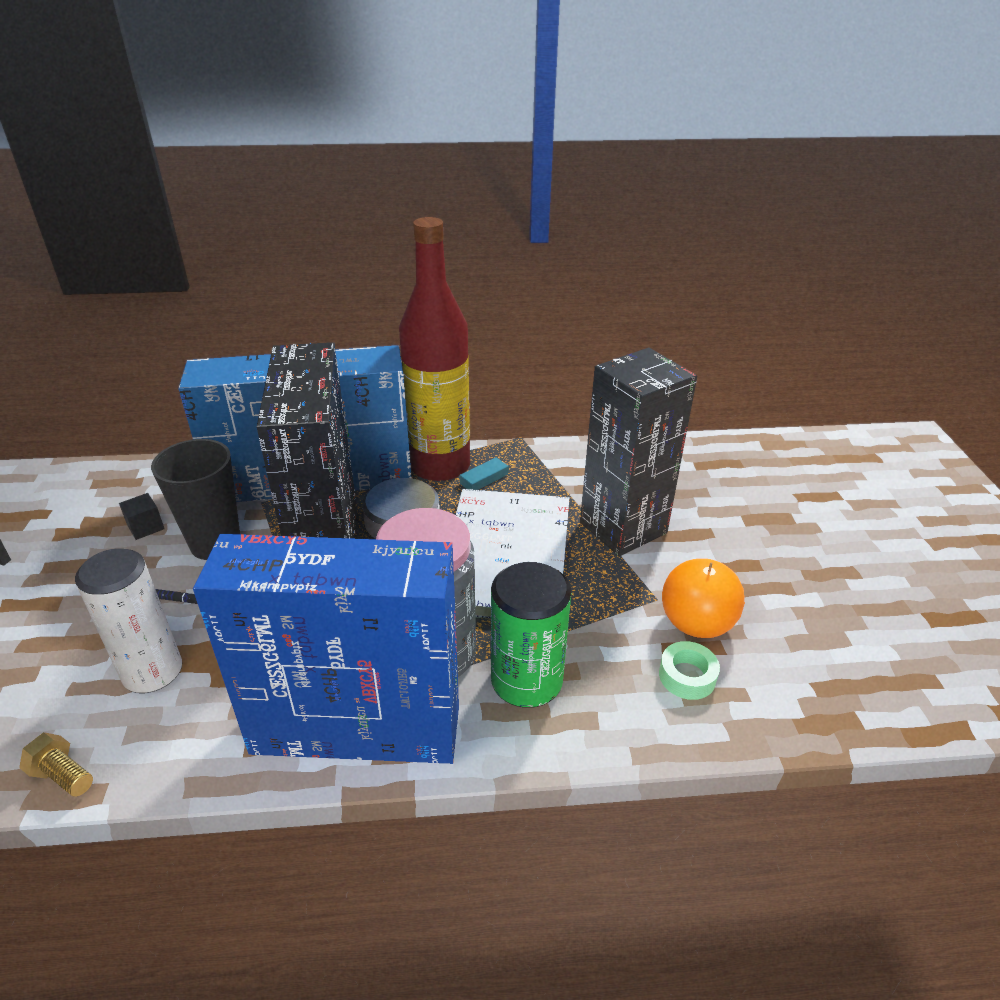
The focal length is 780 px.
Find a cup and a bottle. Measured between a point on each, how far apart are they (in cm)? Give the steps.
Cup: at (202, 497), depth ≈ 77.3 cm
Bottle: at (435, 364), depth ≈ 84.7 cm
Gap in the image plane ≈ 26.9 cm
Depth gap = 84.7 - 77.3 = 7.4 cm
Distance = sqrt(gap in the image plane^2 + depth gap^2) = sqrt(26.9^2 + 7.4^2) = 27.9 cm
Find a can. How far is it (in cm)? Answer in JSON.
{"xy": [129, 619], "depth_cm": 63.9}
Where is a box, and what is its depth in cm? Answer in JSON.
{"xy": [336, 645], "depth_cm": 55.7}
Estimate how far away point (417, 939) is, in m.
1.17
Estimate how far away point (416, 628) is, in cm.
54.2
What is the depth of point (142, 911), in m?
1.20
